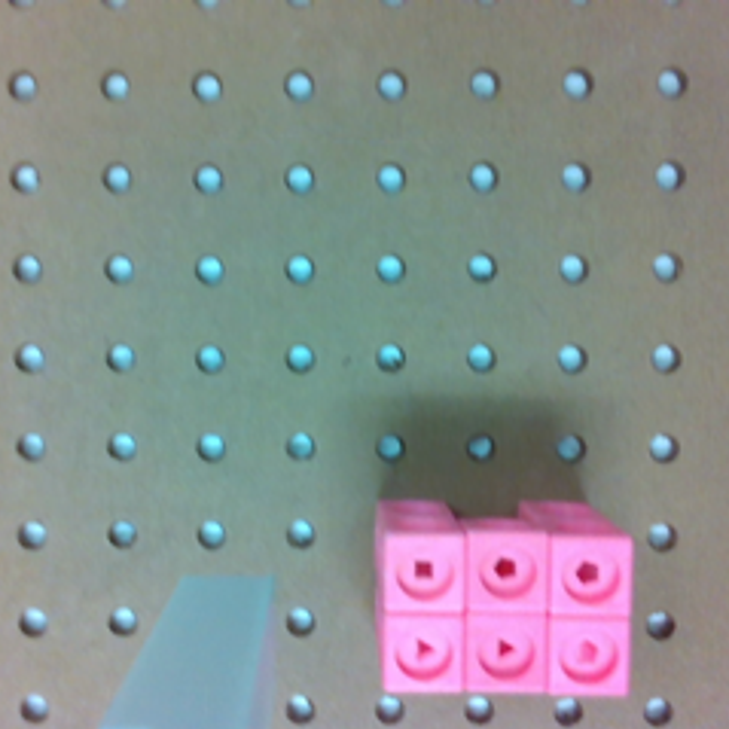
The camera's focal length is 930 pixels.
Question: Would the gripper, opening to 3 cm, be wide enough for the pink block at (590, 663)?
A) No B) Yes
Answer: B

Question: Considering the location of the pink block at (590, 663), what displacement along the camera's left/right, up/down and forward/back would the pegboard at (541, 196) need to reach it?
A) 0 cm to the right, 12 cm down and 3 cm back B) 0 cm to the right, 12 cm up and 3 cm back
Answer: A

